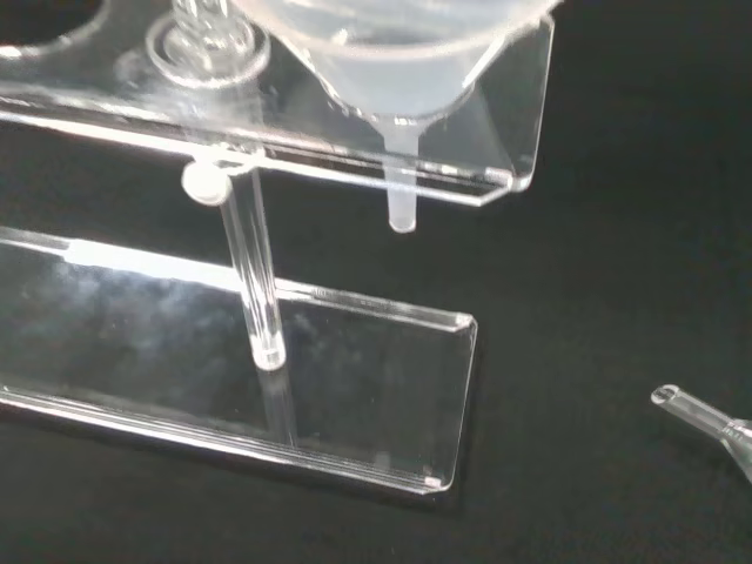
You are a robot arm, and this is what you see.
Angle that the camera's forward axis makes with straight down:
36 deg
